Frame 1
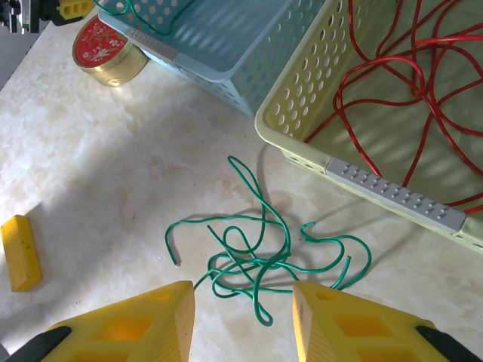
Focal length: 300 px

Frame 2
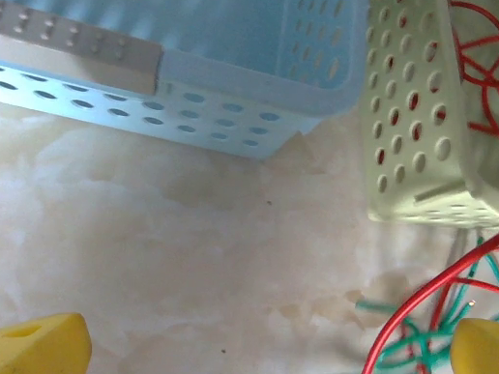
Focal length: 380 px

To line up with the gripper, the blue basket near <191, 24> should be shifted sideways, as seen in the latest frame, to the right.
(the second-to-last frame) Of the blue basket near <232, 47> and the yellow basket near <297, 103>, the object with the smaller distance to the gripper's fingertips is the yellow basket.
